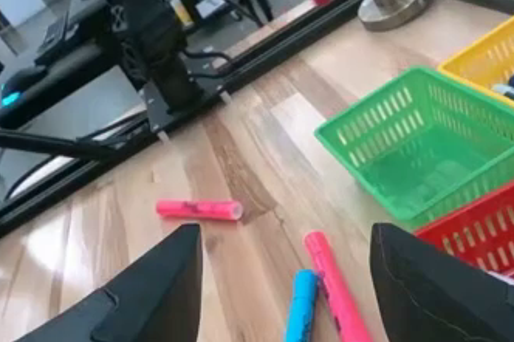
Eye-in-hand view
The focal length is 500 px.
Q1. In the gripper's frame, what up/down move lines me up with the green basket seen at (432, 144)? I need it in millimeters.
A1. 92 down

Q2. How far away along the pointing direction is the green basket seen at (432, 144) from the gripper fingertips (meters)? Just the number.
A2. 0.323

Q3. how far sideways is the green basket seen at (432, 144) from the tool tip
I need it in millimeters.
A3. 160 right

